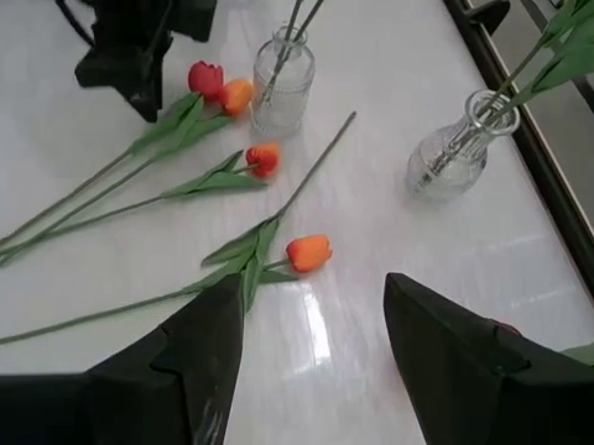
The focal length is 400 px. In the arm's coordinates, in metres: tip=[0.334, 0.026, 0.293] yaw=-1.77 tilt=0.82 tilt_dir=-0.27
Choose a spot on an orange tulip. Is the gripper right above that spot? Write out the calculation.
Orange tulip: at (309, 252)
Going straight down, the gripper lands at: (264, 385)
Gap right in the image: about 0.041 m
Gap up in the image: about 0.120 m
Image right, in the arm's axes = (cos(yaw), sin(yaw)) = (cos(-1.77), sin(-1.77)) = (-0.198, -0.980)
Image up, in the arm's axes = (-sin(yaw), cos(yaw)) = (0.980, -0.198)
Move = gap right * image right + gap up * image up = 0.041 * (-0.198, -0.980) + 0.120 * (0.980, -0.198) = (0.109, -0.064) m
New position = tip + move = (0.334, 0.026) + (0.109, -0.064) = (0.443, -0.038) m
Length of the move = sqrt(0.109^2 + (-0.064)^2) = 0.126 m
Lined up (within 0.02 m)? 0.126 >= 0.02, so no
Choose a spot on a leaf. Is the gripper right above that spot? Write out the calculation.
Leaf: at (587, 59)
Going straight down, the gripper lands at: (264, 385)
Gap right in the image: about 0.182 m
Gap up in the image: about 0.166 m
Image right, in the arm's axes = (cos(yaw), sin(yaw)) = (cos(-1.77), sin(-1.77)) = (-0.198, -0.980)
Image up, in the arm's axes = (-sin(yaw), cos(yaw)) = (0.980, -0.198)
Move = gap right * image right + gap up * image up = 0.182 * (-0.198, -0.980) + 0.166 * (0.980, -0.198) = (0.127, -0.211) m
New position = tip + move = (0.334, 0.026) + (0.127, -0.211) = (0.461, -0.185) m
Length of the move = sqrt(0.127^2 + (-0.211)^2) = 0.246 m
Lined up (within 0.02 m)? 0.246 >= 0.02, so no
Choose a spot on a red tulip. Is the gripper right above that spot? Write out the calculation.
Red tulip: at (204, 78)
Going straight down, the gripper lands at: (264, 385)
Gap right in the image: about -0.076 m
Gap up in the image: about 0.323 m
Image right, in the arm's axes = (cos(yaw), sin(yaw)) = (cos(-1.77), sin(-1.77)) = (-0.198, -0.980)
Image up, in the arm's axes = (-sin(yaw), cos(yaw)) = (0.980, -0.198)
Move = gap right * image right + gap up * image up = -0.076 * (-0.198, -0.980) + 0.323 * (0.980, -0.198) = (0.332, 0.011) m
New position = tip + move = (0.334, 0.026) + (0.332, 0.011) = (0.666, 0.037) m
Length of the move = sqrt(0.332^2 + 0.011^2) = 0.332 m
Lined up (within 0.02 m)? 0.332 >= 0.02, so no
